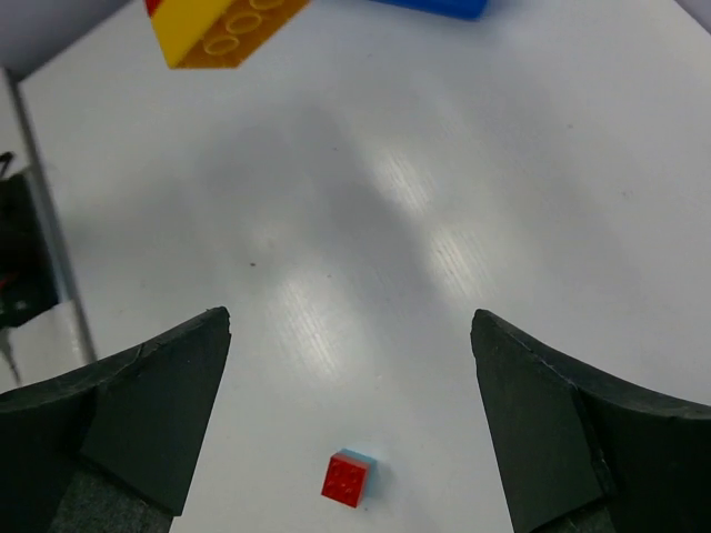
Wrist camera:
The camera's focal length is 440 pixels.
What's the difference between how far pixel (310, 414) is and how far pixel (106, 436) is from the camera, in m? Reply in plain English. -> It's 0.330 meters deeper.
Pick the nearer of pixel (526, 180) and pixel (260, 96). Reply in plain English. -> pixel (526, 180)
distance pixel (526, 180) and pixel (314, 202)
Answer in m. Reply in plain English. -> Looks like 0.210 meters.
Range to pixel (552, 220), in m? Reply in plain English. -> 0.393 meters.
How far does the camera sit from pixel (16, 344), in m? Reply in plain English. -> 0.512 meters, roughly.
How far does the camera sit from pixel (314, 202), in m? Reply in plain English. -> 0.458 meters.
